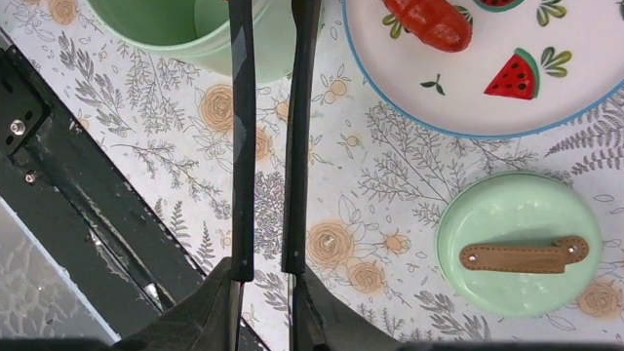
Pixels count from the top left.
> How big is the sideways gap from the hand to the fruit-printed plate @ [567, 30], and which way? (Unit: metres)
0.203 m right
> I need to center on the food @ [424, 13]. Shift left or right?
right
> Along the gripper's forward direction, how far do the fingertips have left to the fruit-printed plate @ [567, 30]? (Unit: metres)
roughly 0.193 m
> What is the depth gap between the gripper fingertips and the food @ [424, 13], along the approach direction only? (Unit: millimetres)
roughly 197 mm
